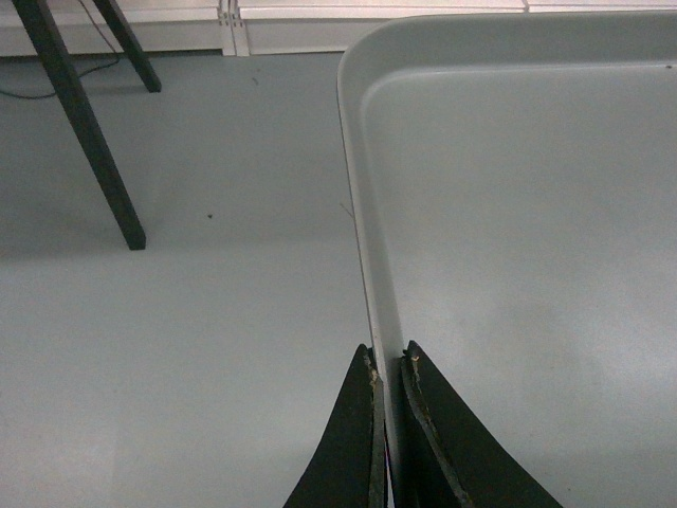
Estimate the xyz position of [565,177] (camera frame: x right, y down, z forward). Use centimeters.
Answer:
(7.1, -2.7, 13.5)

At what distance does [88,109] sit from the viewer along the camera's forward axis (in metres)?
0.800

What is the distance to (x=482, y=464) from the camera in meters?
0.064

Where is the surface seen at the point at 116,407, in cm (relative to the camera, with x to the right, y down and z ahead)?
(-45.6, 29.4, 84.9)

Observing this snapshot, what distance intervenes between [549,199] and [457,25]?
0.071 meters

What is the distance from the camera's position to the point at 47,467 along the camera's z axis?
797mm

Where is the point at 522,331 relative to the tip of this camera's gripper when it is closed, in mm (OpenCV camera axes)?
(36, -5, 8)

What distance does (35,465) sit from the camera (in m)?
0.798

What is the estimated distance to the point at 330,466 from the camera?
0.064m

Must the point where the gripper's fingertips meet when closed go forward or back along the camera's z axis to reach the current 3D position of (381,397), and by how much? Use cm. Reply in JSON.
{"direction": "back", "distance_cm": 2.2}

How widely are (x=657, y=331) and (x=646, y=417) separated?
0.077ft

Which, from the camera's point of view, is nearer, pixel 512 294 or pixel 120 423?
pixel 512 294

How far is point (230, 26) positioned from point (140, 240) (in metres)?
0.740

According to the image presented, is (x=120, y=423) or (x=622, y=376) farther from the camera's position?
(x=120, y=423)

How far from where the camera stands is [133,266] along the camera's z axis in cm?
100.3

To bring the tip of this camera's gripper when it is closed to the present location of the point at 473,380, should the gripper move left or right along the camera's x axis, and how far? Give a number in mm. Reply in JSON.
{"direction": "right", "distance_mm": 22}

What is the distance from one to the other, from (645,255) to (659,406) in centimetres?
4.2

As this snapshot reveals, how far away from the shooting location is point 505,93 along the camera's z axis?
15.3cm

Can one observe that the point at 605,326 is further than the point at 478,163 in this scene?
No

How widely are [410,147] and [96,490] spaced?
0.924 metres

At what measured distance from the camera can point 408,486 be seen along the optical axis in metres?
0.082

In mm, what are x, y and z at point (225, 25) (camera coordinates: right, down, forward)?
(-361, -719, 1292)

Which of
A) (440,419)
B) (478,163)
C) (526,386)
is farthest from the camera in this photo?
(478,163)

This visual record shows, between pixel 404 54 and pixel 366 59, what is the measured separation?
0.050 ft

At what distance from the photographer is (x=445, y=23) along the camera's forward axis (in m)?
0.149

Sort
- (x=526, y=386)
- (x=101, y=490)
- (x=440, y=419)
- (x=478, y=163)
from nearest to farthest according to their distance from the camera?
(x=440, y=419) < (x=526, y=386) < (x=478, y=163) < (x=101, y=490)

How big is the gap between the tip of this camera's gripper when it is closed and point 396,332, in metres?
0.010
